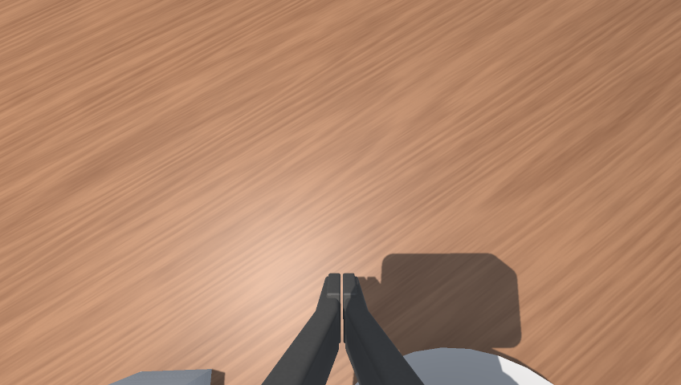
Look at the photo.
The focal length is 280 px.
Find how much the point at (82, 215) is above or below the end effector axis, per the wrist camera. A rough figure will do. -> 2 cm up
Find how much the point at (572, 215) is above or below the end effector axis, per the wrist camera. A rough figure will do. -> 2 cm up
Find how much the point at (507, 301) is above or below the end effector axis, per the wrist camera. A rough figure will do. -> 2 cm down
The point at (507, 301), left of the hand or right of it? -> Right
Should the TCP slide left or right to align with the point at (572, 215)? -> Right
